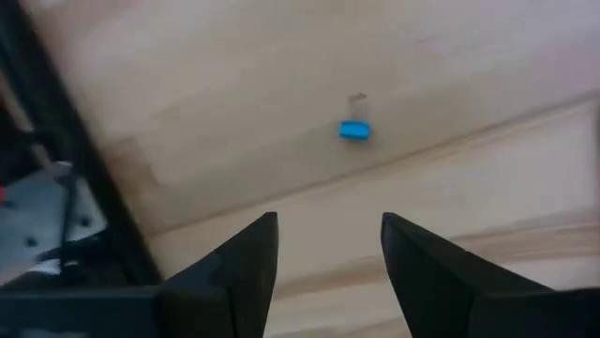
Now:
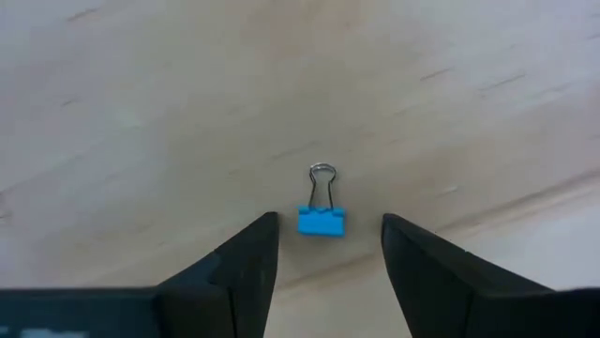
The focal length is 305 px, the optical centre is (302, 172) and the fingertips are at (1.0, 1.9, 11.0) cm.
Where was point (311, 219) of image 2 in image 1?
[348, 128]
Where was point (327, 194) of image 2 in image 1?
[363, 112]
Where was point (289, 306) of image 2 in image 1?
[328, 199]
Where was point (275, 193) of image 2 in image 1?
[324, 111]
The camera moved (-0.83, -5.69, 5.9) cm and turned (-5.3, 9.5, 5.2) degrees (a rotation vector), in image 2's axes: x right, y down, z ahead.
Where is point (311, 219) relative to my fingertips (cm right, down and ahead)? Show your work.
In image 1: (348, 128)
Lens distortion: small
With the camera's turn undone = (348, 128) rotated by (5.3, -9.5, -5.2) degrees = (292, 98)
Shift in y = 98 - 219 = -121 px
Pixels from centre = 98 - 172 = -74 px
Depth = (focal length × move down - pixels from centre × move ahead) / shift = (305 × (-5.69) - (-74) × 5.9) / (-121) = (-1735.45 - (-436.6)) / (-121) = -1298.85 / (-121) = 10.7 cm
Right of the camera = (x - centre x) × depth / focal length = (311 - 302) × 10.7 / 305 = 0.3 cm
Down from the camera = (y - centre y) × depth / focal length = (219 - 172) × 10.7 / 305 = 1.6 cm
Offset = (right, down, depth) - fingertips = (0.3, 1.6, 10.7) - (1.0, 1.9, 11.0) = (-0.7, -0.3, -0.3) cm
Between the fingers? yes
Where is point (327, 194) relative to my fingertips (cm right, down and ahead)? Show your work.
In image 1: (363, 112)
Lens distortion: small
With the camera's turn undone = (363, 112) rotated by (5.3, -9.5, -5.2) degrees = (306, 80)
Shift in y = 80 - 194 = -114 px
Pixels from centre = 80 - 172 = -92 px
Depth = (focal length × move down - pixels from centre × move ahead) / shift = (305 × (-5.69) - (-92) × 5.9) / (-114) = (-1735.45 - (-542.8)) / (-114) = -1192.65 / (-114) = 10.5 cm
Right of the camera = (x - centre x) × depth / focal length = (327 - 302) × 10.5 / 305 = 0.9 cm
Down from the camera = (y - centre y) × depth / focal length = (194 - 172) × 10.5 / 305 = 0.8 cm
Offset = (right, down, depth) - fingertips = (0.9, 0.8, 10.5) - (1.0, 1.9, 11.0) = (-0.1, -1.1, -0.5) cm
Between the fingers? maybe
